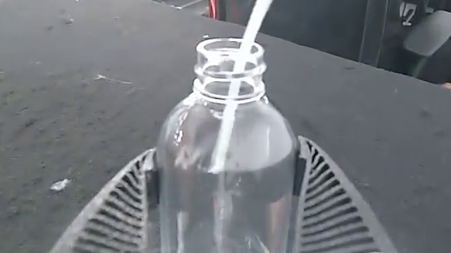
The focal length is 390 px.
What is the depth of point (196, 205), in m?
0.115
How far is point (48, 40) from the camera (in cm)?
47.0
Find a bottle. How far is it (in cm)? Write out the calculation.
Pixel: (225, 212)
Edge pixels: (157, 167), (294, 167)
Span in pixels = 294 − 157 = 137 px
Real span ≈ 4.2 cm
Distance from the camera = focal length × real span ÷ span in pixels = 390 × 4.2 ÷ 137 = 12.0 cm
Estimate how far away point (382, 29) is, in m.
0.717
